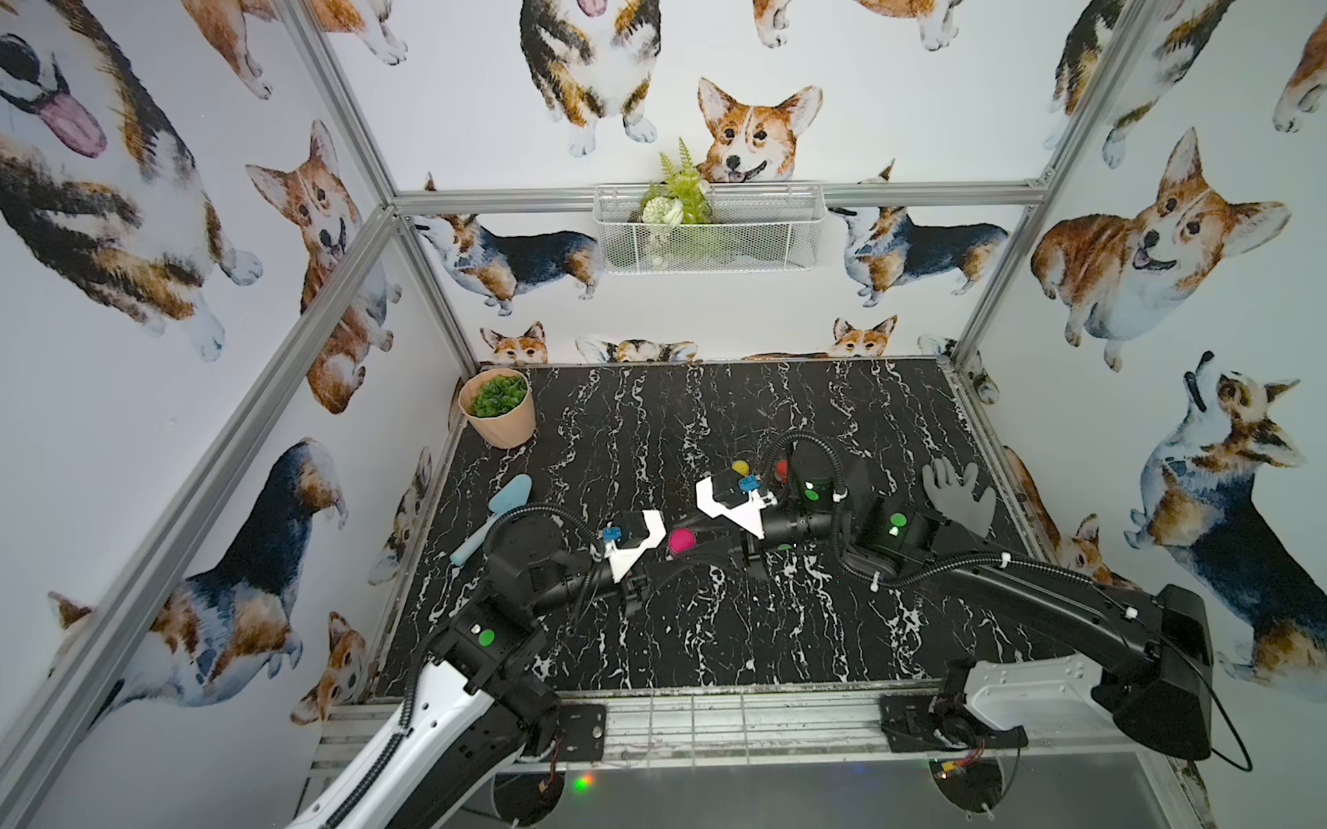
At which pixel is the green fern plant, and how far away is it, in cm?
(680, 198), 83.9 cm
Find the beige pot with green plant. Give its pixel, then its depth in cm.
(495, 402), 101.7 cm
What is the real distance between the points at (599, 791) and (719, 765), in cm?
19.7
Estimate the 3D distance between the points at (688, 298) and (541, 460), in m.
0.477
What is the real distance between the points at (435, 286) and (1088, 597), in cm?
115.5
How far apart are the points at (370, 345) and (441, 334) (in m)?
0.269
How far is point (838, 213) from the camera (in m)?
1.014
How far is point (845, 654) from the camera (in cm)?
82.5
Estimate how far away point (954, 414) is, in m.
1.140
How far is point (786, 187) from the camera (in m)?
0.943
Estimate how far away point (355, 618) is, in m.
0.810
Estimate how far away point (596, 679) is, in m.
0.802
